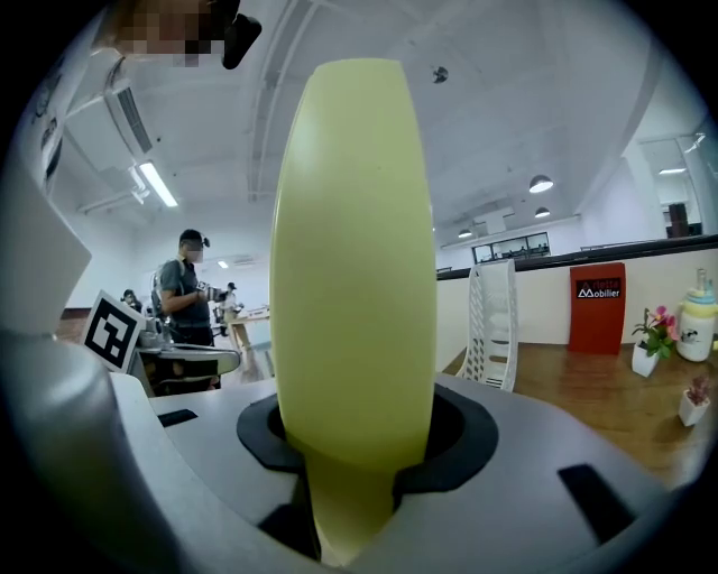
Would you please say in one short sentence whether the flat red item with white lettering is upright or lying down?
The red item is upright.
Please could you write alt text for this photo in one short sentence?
A wide-angle view of a bright indoor workspace, with small potted plants on one side and a person standing in the background.
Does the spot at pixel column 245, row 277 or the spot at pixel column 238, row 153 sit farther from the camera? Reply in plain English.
The spot at pixel column 245, row 277, by depth.
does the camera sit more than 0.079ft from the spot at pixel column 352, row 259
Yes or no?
yes
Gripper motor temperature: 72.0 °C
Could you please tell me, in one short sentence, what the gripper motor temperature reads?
The gripper motor temperature reads 72.0 °C.
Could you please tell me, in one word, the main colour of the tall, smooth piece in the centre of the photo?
Yellow
